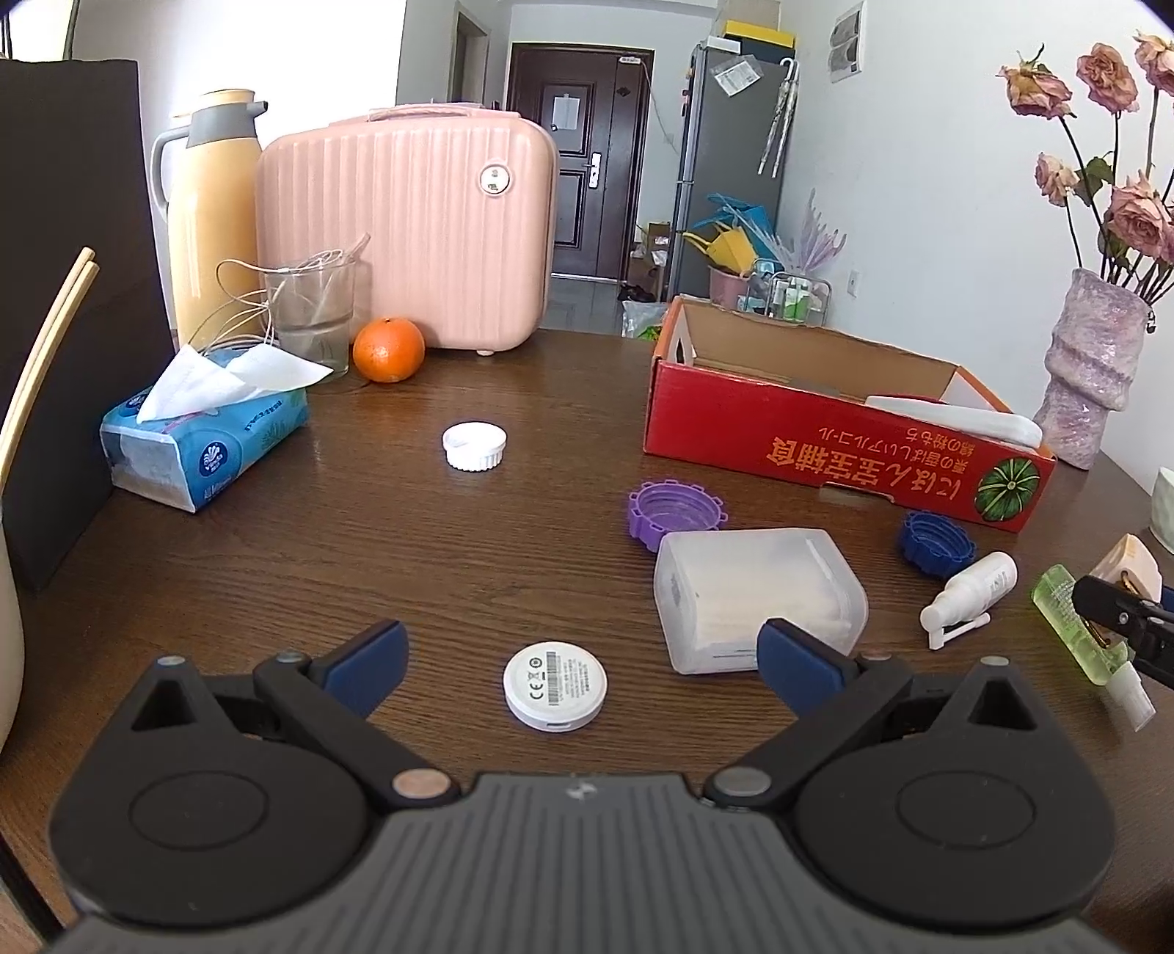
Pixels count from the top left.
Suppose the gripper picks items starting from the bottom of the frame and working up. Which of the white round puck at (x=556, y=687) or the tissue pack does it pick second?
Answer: the tissue pack
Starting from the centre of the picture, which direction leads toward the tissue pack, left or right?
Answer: left
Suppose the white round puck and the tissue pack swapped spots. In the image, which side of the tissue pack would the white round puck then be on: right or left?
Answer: left
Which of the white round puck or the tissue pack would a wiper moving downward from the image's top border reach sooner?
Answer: the tissue pack
